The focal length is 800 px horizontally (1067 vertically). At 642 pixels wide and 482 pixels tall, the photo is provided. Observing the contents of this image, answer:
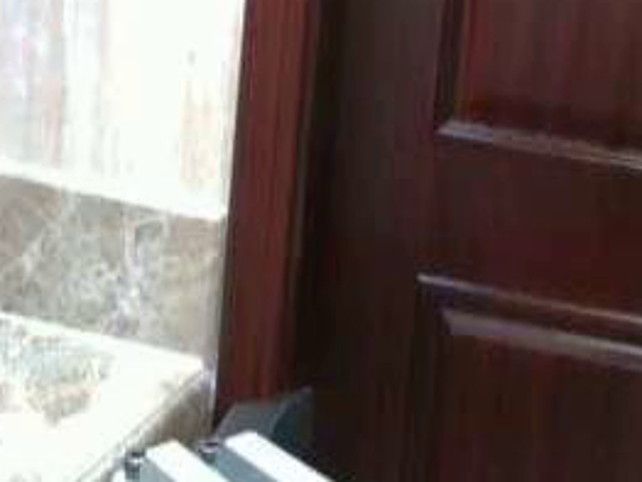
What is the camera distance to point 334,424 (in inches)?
37.76

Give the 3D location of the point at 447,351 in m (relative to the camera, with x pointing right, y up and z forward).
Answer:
(0.148, -0.094, 0.919)

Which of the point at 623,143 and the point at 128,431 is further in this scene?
the point at 623,143

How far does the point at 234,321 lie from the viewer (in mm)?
856

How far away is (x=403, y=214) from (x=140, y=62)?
0.307 m

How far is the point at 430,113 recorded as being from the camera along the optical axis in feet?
2.928

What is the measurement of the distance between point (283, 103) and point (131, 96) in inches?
6.84

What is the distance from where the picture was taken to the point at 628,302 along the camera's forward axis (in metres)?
0.861

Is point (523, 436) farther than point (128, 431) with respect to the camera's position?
Yes

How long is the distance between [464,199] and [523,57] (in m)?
0.138

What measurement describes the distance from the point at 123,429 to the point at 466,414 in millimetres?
382

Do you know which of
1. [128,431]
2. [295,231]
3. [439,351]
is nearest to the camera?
[128,431]

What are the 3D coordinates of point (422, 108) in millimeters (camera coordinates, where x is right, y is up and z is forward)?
(117, 113, 893)

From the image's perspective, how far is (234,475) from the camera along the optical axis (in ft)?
0.506

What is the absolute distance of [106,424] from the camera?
29.27 inches

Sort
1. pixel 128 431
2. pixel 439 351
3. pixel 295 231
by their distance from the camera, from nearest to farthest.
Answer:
1. pixel 128 431
2. pixel 295 231
3. pixel 439 351

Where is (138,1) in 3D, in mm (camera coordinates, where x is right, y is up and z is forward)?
(-187, 192, 874)

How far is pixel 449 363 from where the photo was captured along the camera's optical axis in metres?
0.919

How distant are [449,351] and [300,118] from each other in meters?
0.271

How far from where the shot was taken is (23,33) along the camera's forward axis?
2.984 feet

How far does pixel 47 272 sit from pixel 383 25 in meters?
0.407

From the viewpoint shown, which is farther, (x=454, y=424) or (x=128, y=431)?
(x=454, y=424)

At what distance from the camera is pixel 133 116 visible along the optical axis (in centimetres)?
88.6
